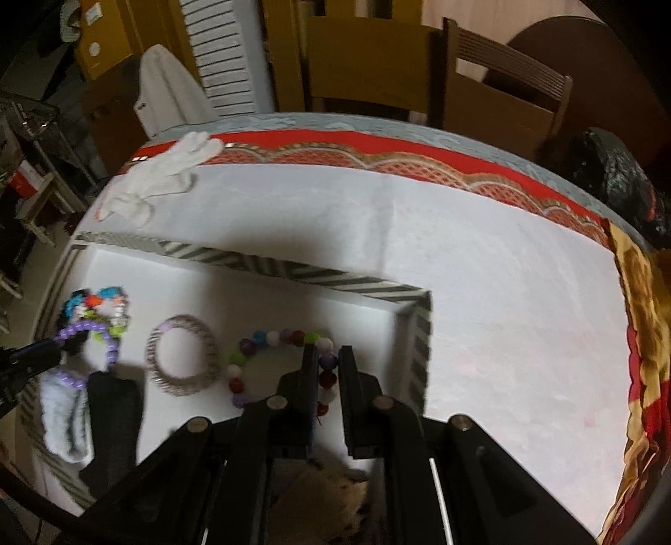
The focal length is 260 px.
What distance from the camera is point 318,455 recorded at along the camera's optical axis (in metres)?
0.12

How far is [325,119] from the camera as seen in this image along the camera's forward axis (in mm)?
285

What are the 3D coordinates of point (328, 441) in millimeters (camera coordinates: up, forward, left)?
(-89, 128, -3)

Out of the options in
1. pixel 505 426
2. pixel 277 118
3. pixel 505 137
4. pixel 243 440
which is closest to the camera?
pixel 243 440

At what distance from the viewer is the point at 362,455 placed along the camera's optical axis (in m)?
0.07

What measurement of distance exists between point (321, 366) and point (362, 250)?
9.6 centimetres

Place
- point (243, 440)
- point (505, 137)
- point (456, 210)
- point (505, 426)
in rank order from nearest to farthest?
point (243, 440) → point (505, 426) → point (456, 210) → point (505, 137)

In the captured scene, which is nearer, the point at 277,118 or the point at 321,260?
the point at 321,260

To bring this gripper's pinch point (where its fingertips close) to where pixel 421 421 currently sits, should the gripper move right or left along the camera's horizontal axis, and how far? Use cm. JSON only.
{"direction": "right", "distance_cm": 3.2}

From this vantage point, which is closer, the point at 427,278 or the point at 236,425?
the point at 236,425

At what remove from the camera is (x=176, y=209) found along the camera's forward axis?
0.22 metres

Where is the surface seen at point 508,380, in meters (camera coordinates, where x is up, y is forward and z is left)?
(-0.065, 0.137, -0.129)

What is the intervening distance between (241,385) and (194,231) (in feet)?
0.47

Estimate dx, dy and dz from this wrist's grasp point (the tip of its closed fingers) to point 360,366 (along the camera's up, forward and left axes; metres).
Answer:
(-0.011, 0.018, -0.021)

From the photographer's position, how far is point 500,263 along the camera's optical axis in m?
0.18

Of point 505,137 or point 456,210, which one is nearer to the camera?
point 456,210

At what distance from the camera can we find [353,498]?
3.54 inches

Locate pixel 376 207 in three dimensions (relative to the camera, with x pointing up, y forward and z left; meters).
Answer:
(0.067, 0.207, -0.044)

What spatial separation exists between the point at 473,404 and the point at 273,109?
3.578ft

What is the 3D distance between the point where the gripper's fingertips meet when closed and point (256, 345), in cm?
4.8

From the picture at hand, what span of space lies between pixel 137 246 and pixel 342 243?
16.9 cm

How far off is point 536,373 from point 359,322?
5.76 inches

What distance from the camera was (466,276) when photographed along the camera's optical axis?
17.4 cm

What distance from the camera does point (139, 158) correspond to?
0.29 metres

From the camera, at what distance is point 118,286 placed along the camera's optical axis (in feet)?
0.58

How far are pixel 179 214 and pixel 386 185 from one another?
0.20 m

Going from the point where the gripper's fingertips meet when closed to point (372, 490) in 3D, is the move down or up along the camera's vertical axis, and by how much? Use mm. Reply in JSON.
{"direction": "down", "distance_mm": 78}
